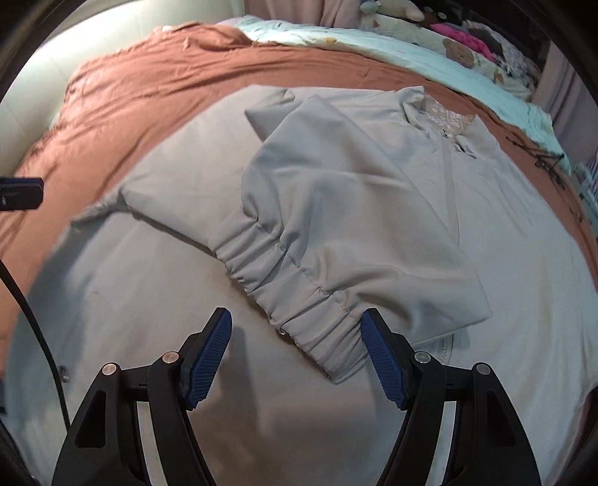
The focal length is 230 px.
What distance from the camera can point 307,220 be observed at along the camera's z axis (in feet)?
0.434

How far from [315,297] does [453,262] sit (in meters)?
0.086

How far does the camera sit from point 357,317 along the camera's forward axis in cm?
11.7

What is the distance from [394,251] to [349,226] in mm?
31

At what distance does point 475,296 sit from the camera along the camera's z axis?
0.107 meters

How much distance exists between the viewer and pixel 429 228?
0.395 feet

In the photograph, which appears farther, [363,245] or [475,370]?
[363,245]

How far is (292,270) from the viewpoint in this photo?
0.128 m

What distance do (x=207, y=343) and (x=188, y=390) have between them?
0.080ft

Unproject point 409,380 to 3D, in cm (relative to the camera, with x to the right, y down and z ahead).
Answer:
(3.9, 4.3, 6.2)

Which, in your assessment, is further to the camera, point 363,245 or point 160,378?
point 363,245

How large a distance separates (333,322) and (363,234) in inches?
2.10

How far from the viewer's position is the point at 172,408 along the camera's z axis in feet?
0.160

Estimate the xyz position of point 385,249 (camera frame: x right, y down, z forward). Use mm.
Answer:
(53, -2, 127)

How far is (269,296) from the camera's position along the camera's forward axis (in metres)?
0.124

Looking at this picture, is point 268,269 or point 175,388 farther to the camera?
point 268,269

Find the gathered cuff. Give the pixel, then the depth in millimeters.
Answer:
(299, 307), 121 millimeters

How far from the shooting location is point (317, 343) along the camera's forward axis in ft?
0.385
